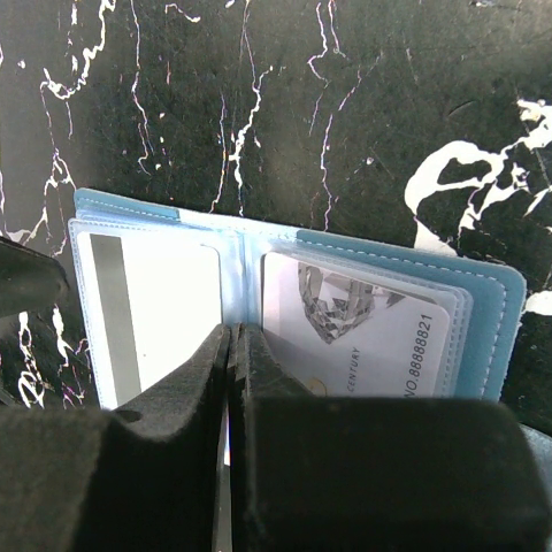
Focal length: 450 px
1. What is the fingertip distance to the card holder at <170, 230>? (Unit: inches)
1.5
